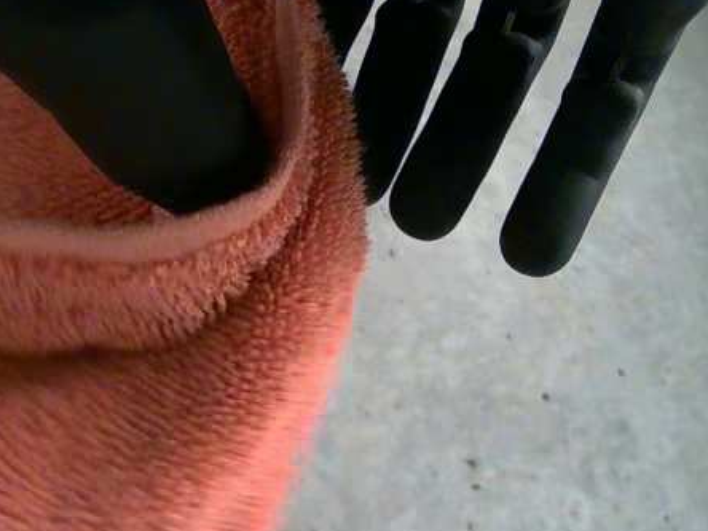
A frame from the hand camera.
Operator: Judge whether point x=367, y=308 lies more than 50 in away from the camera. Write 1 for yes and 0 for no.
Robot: 0
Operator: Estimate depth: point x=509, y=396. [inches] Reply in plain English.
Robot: The z-distance from the camera to point x=509, y=396 is 27.0 in.
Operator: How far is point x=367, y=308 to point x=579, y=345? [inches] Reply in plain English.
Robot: Between point x=367, y=308 and point x=579, y=345, the distance is 11.4 in.
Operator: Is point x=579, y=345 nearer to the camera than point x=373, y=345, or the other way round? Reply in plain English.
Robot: Of point x=373, y=345 and point x=579, y=345, the camera is closer to point x=373, y=345.
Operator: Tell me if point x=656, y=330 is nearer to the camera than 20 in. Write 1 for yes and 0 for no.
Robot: 0
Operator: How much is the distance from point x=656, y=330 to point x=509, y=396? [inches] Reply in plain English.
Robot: The distance separating point x=656, y=330 and point x=509, y=396 is roughly 10.7 in.
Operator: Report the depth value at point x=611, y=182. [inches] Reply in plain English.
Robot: From the lens, point x=611, y=182 is about 34.0 in away.
